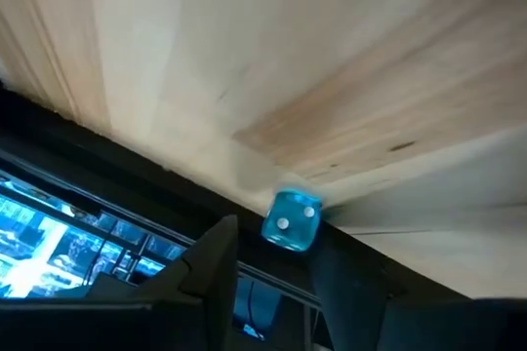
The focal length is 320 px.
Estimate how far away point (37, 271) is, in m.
1.783
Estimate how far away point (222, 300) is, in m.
0.074
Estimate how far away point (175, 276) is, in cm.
6.5
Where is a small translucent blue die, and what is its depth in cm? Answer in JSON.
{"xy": [292, 219], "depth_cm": 8.8}
